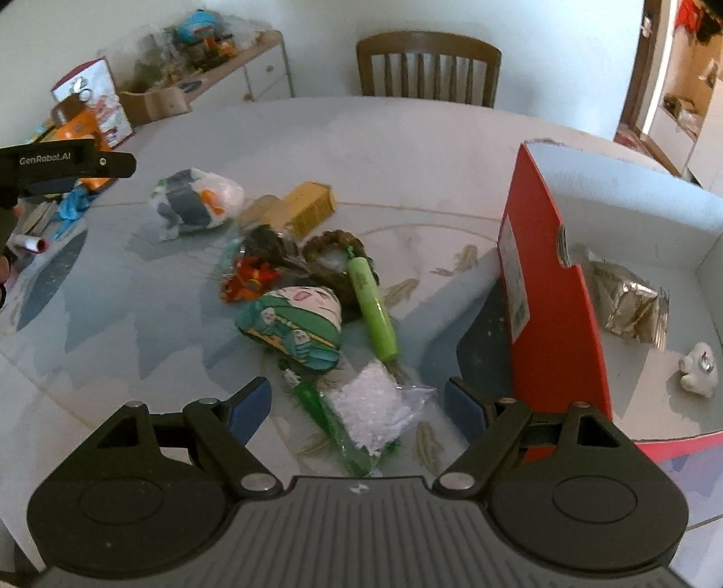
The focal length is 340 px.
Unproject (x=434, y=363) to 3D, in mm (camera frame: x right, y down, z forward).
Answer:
(53, 44, 234)

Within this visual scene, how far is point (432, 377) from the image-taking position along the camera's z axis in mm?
228

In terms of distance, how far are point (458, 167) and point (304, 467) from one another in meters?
0.354

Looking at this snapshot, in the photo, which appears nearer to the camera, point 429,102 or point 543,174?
point 543,174

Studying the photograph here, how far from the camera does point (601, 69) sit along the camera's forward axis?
741mm

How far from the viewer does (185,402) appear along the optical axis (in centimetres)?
22.8

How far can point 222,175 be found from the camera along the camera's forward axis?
0.408 m

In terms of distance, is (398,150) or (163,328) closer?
(163,328)

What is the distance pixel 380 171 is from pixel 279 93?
94.0 centimetres

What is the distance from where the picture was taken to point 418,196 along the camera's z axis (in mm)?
340

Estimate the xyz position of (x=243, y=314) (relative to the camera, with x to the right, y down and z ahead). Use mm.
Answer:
(-82, 9, 229)

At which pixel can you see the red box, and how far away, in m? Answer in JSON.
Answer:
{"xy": [549, 290], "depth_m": 0.168}

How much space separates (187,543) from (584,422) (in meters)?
0.094

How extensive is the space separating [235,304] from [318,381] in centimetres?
11.0

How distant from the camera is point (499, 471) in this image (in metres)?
0.062

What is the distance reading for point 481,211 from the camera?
322 mm

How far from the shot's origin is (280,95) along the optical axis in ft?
3.404

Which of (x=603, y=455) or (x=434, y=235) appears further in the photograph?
(x=434, y=235)
